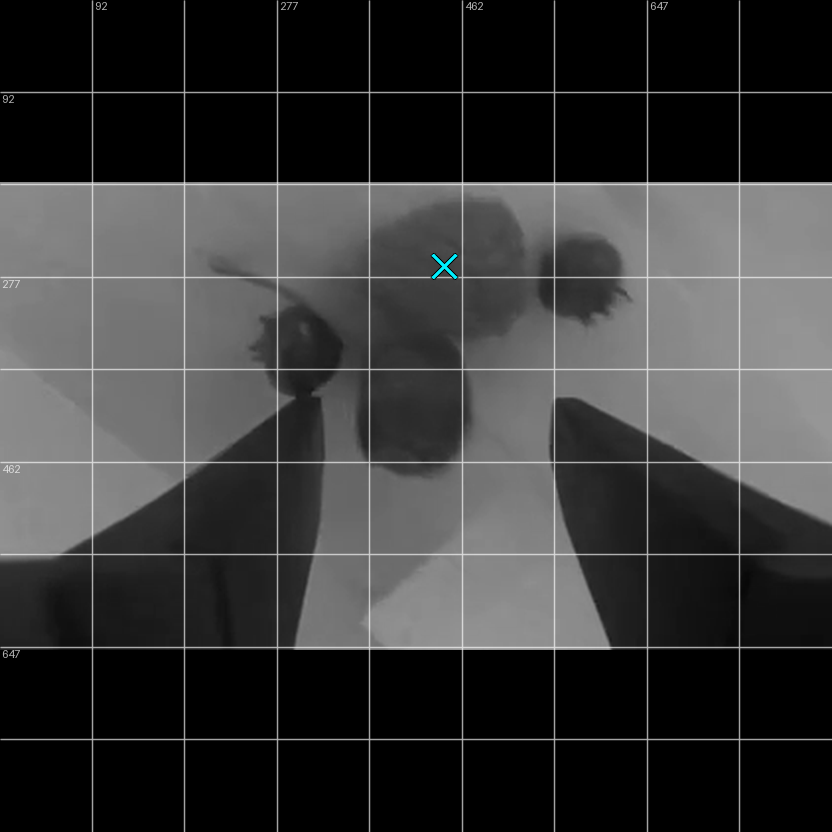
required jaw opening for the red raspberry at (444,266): 2.7 cm.
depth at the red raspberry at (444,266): 9.8 cm.
